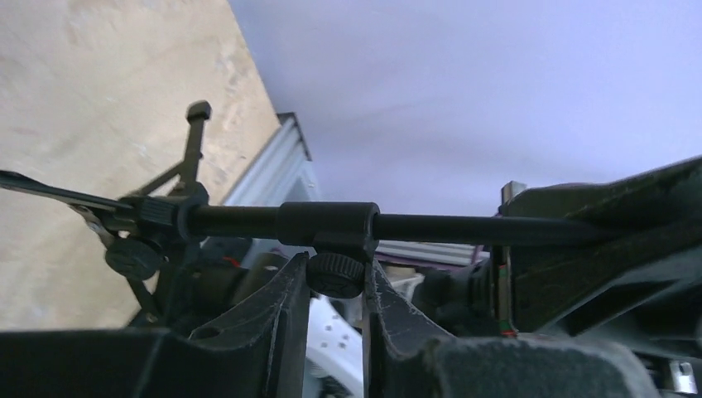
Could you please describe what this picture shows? The picture shows a close, tilted view of a black rod with joints and knobs above dark gripper fingers, with a beige surface and a pale wall behind it.
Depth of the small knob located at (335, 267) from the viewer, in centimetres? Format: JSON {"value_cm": 12.3}
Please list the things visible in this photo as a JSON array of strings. ["black rod", "black knobs", "black gripper fingers", "beige surface", "pale wall", "white object with holes"]
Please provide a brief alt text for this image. Black jointed rod near gripper fingers
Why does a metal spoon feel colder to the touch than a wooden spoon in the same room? Metal conducts heat away from the hand more quickly than wood does.
